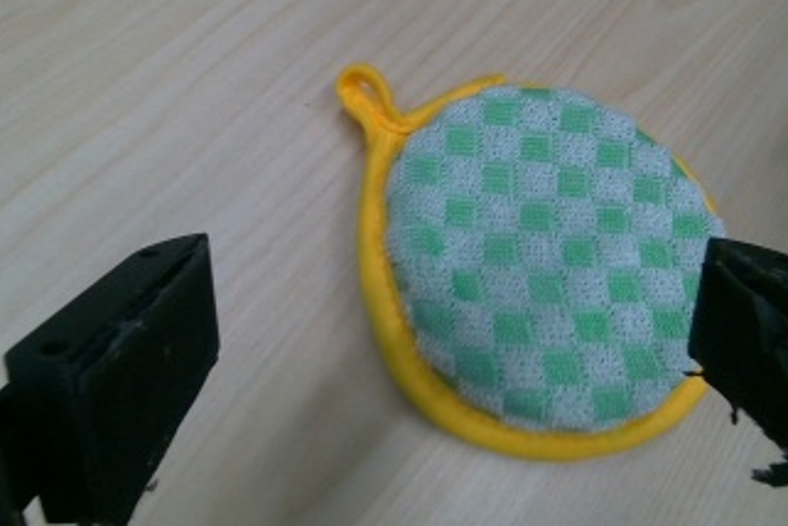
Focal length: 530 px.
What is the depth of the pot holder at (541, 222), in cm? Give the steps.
Physical size ≈ 11.0 cm
Edges: (503, 450), (536, 90)
Size in the image = sqrt((536 - 503)^2 + (450 - 90)^2) = 362 px
Distance = focal length * physical size / size in the image = 530 * 11.0 / 362 = 16.1 cm
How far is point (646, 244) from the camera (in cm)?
15.8
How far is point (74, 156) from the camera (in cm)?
17.1
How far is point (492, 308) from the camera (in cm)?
14.5
